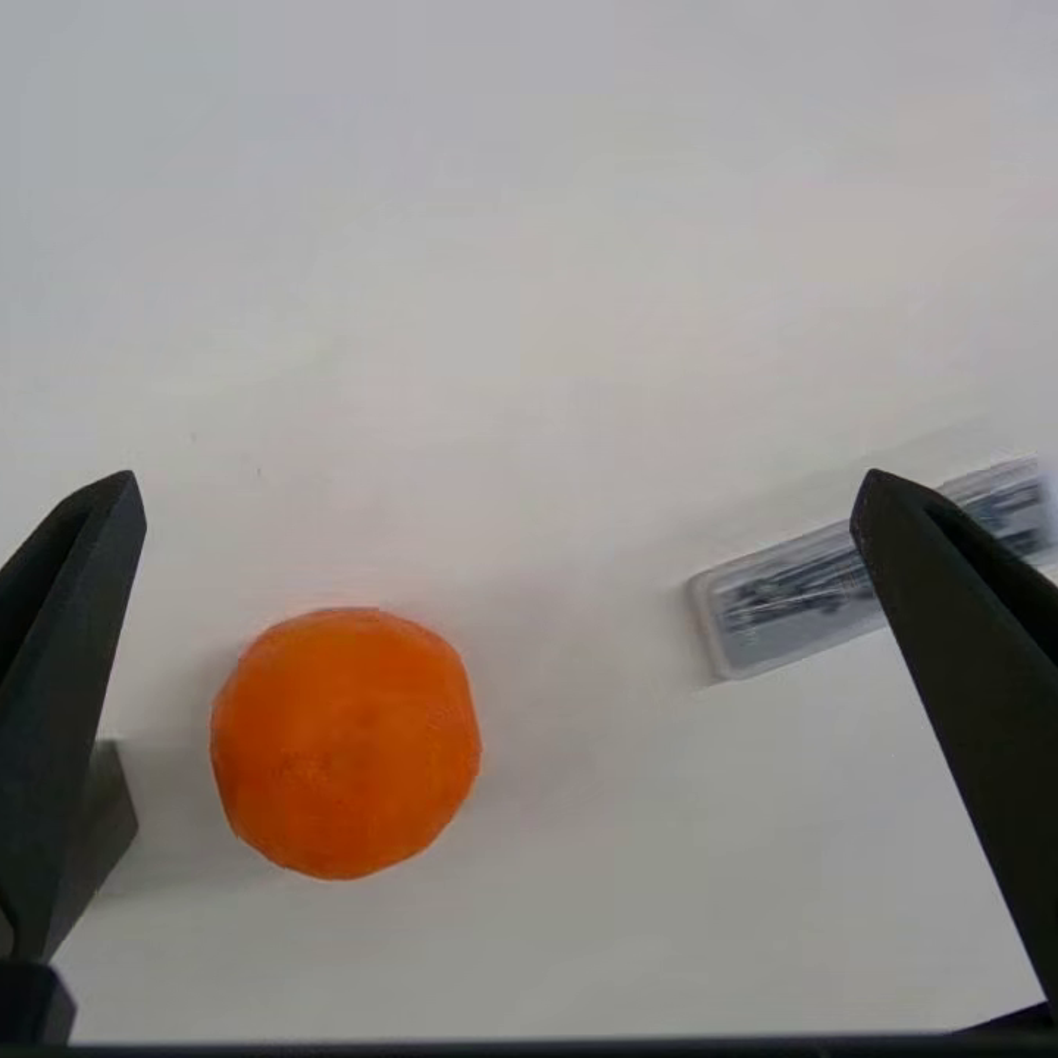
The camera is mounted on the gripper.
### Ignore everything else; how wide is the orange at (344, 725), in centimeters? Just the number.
6.9

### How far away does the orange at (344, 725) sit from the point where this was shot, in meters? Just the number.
0.234

